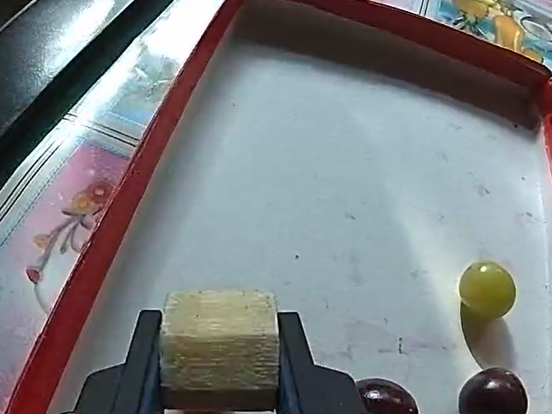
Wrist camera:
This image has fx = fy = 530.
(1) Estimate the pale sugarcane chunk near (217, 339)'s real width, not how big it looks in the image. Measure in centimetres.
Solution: roughly 2.3 centimetres
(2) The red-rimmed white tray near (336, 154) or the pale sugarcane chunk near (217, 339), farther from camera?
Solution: the red-rimmed white tray
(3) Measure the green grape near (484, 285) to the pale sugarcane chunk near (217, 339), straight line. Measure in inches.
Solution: roughly 5.4 inches
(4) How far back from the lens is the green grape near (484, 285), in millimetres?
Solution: roughly 188 millimetres
